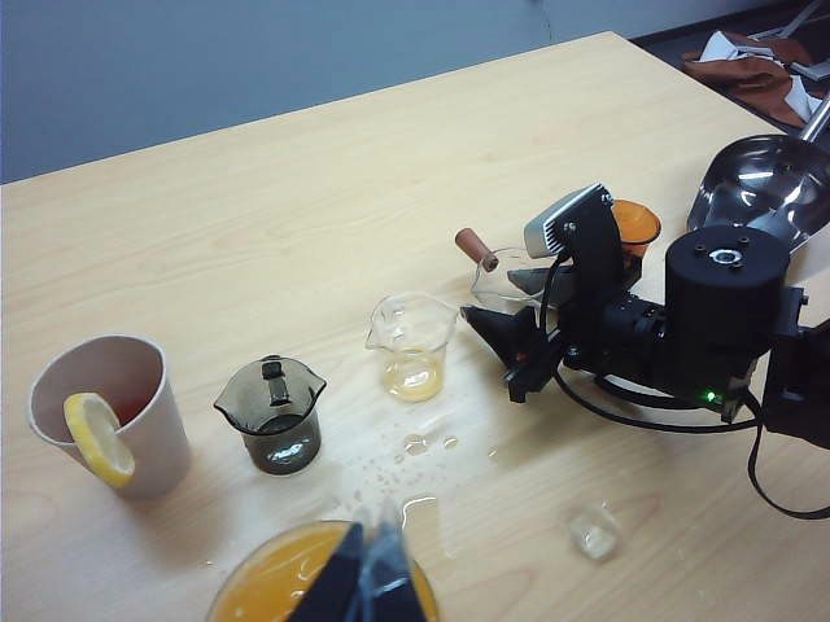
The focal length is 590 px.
**Could you estimate how far the measuring cup located at <499, 275> is from the fingertips of the gripper?
(a) 16.2in
(b) 24.9in
(c) 10.5in**
a

